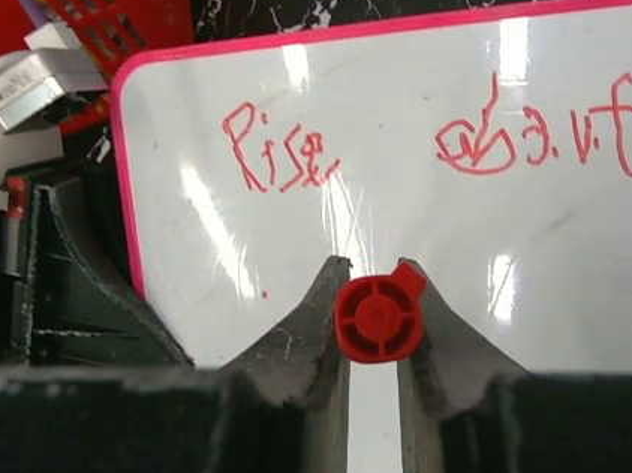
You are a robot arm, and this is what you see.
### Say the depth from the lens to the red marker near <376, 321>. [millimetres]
roughly 98 millimetres

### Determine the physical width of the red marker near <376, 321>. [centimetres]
roughly 1.4 centimetres

